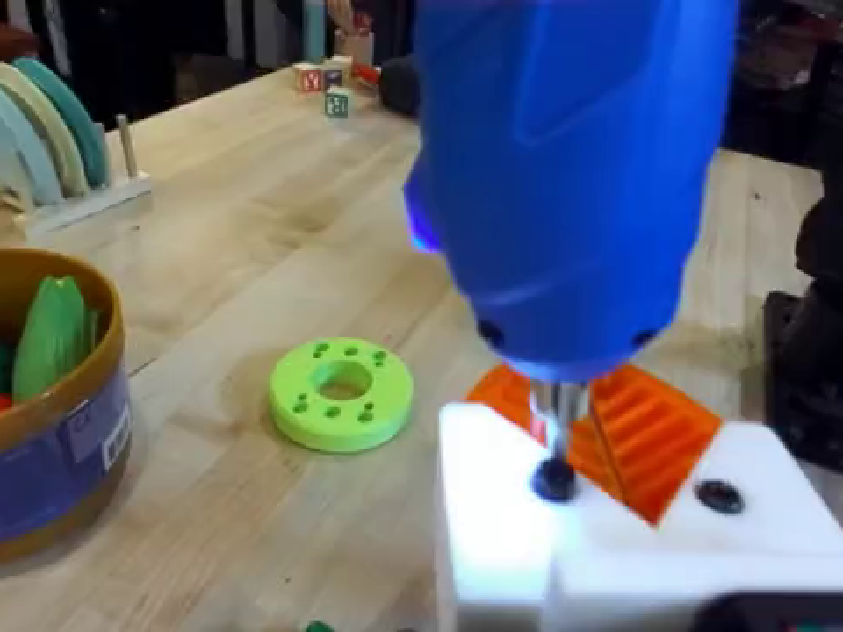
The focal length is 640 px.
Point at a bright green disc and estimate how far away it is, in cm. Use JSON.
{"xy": [341, 385], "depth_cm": 40.8}
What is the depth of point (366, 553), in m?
0.32
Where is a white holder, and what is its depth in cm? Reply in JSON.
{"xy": [37, 220], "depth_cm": 52.5}
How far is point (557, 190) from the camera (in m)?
0.09
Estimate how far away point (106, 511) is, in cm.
32.2
